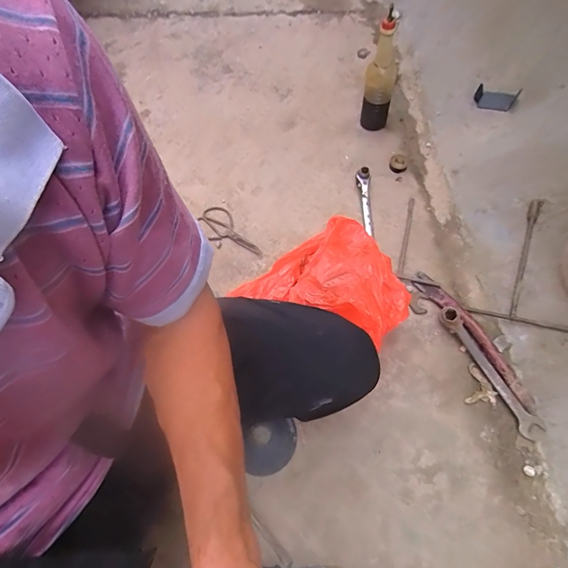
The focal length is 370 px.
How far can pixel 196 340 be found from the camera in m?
0.355

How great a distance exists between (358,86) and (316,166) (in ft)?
1.079

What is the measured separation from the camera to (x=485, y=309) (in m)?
0.807

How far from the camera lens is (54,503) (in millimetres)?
348

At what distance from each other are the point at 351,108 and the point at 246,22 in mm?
630

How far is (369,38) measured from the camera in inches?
51.60

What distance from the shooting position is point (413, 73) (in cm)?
120.7

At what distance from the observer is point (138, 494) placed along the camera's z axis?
0.427m

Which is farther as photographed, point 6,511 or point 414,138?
point 414,138

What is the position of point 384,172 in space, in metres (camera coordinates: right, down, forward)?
(0.278, -0.308, 1.018)

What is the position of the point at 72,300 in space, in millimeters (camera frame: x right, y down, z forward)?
(-147, 11, 256)

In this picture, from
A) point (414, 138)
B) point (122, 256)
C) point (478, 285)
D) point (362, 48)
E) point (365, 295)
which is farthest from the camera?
point (362, 48)

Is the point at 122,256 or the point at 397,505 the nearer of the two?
the point at 122,256

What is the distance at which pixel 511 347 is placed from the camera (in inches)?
29.77

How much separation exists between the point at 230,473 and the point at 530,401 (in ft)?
2.124

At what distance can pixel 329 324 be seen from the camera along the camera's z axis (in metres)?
0.553

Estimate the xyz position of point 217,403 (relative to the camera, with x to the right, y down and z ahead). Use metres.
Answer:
(-0.060, 0.107, 0.329)

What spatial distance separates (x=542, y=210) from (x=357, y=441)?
0.660 m

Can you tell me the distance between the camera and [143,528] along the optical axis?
1.370ft

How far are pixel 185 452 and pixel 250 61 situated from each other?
131.8 cm

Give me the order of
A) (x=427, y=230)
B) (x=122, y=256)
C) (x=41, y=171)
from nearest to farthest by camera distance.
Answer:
(x=41, y=171)
(x=122, y=256)
(x=427, y=230)

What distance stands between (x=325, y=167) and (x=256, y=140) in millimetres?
218

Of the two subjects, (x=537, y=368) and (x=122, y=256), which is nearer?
(x=122, y=256)
